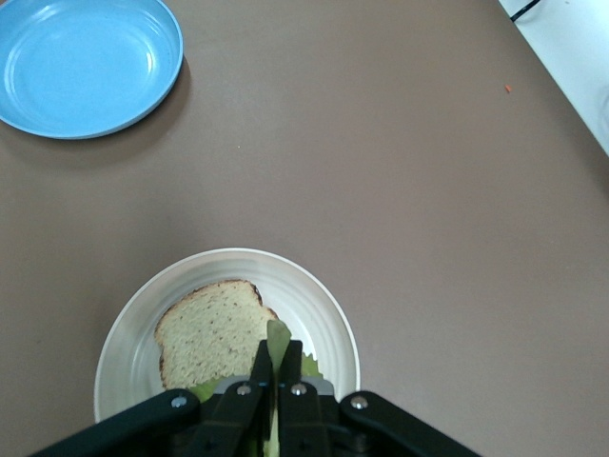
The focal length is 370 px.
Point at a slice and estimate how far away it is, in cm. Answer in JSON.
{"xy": [207, 335], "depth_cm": 29.6}
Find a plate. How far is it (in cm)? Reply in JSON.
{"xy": [127, 378], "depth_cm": 28.3}
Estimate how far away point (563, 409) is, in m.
0.315
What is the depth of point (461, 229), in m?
0.363
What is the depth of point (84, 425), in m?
0.284
